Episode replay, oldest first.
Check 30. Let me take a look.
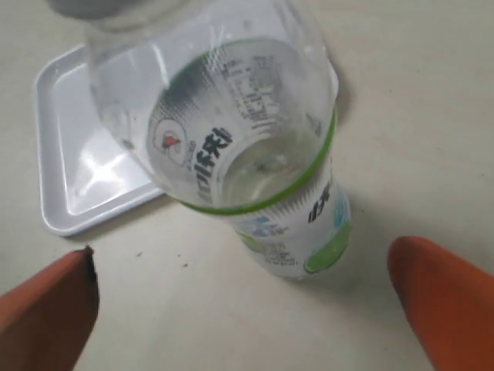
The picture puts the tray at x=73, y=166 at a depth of thirty-five centimetres.
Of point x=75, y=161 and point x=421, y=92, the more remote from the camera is point x=75, y=161.
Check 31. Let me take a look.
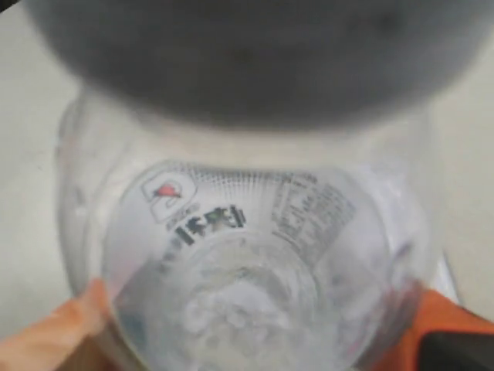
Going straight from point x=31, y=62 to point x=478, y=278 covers seventy centimetres.
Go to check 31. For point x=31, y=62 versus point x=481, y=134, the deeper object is point x=31, y=62.
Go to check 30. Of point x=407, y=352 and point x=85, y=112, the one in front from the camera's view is point x=407, y=352.
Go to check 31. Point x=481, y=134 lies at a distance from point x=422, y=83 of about ten centimetres.
